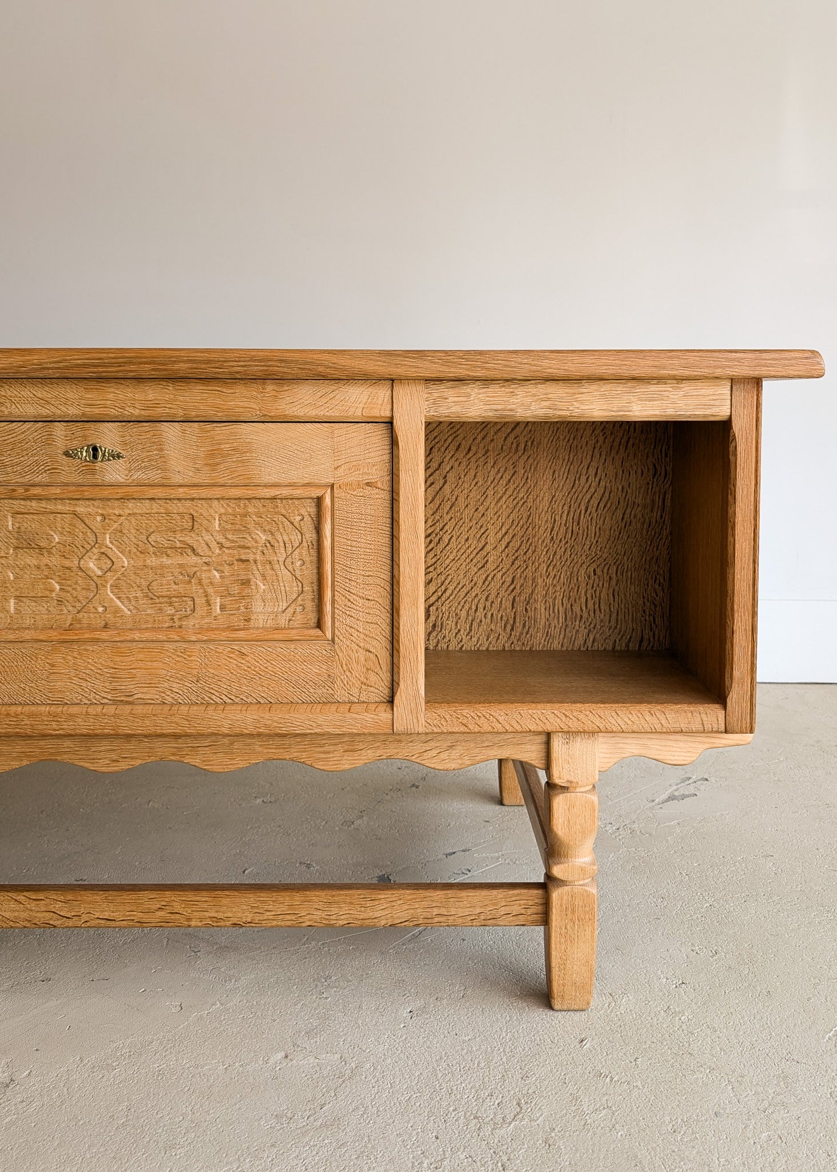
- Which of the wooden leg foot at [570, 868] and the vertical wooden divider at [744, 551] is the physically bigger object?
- The vertical wooden divider
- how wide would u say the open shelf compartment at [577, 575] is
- 0.41 meters
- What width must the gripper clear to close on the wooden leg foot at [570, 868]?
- 0.05 meters
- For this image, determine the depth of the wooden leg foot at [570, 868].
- 1.57 meters
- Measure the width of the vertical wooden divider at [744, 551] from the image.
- 0.03 meters
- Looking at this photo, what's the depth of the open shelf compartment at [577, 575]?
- 1.89 meters
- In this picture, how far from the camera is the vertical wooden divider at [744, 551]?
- 1.53 meters
